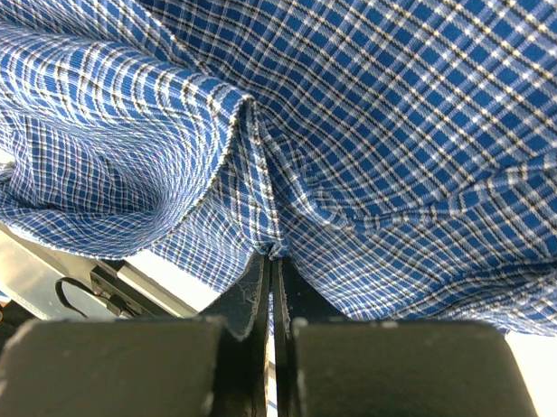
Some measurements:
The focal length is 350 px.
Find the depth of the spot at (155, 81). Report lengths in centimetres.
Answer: 10.9
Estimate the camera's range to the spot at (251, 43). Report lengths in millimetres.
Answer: 117
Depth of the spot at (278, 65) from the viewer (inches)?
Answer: 4.6
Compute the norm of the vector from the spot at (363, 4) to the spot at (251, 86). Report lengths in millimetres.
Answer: 47
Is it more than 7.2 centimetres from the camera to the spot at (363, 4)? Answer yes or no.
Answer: yes
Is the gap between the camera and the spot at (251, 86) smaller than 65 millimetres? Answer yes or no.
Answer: no
